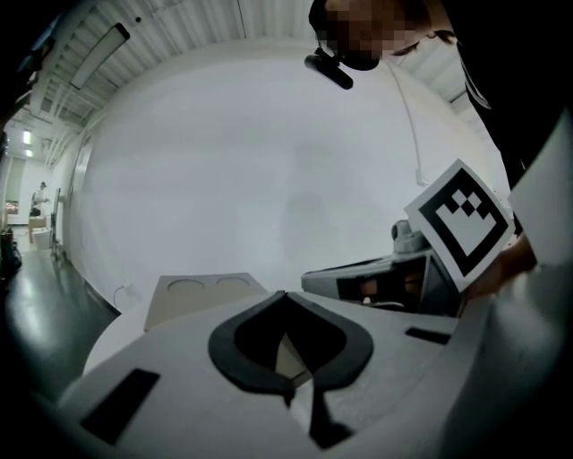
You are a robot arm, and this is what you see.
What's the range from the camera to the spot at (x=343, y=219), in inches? 23
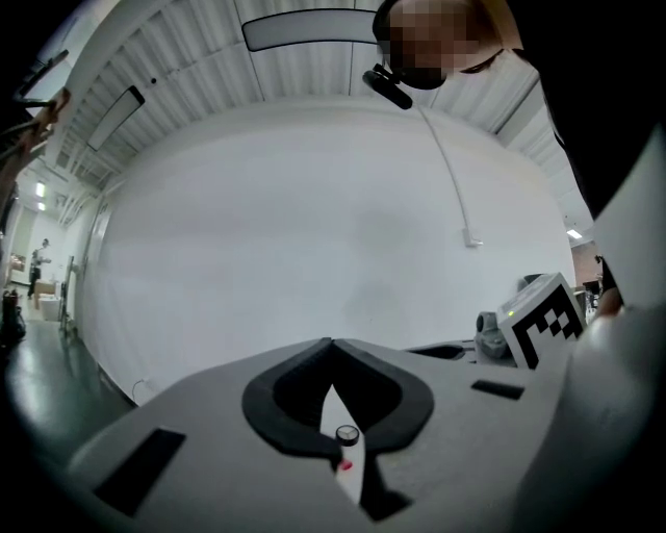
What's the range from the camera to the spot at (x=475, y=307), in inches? 23
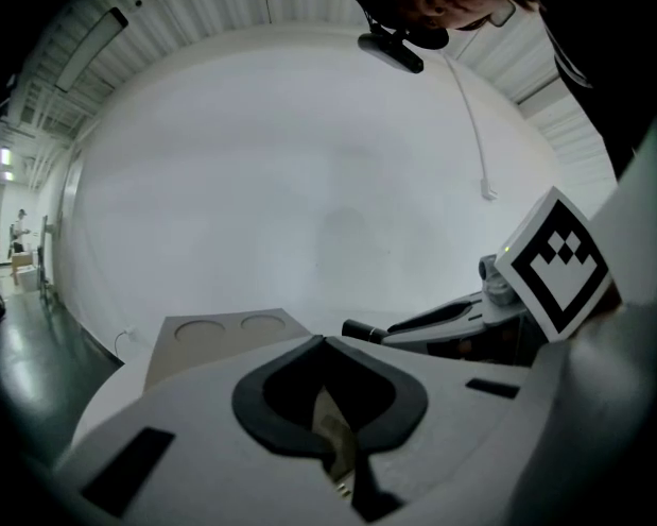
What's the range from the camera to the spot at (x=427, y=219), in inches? 22
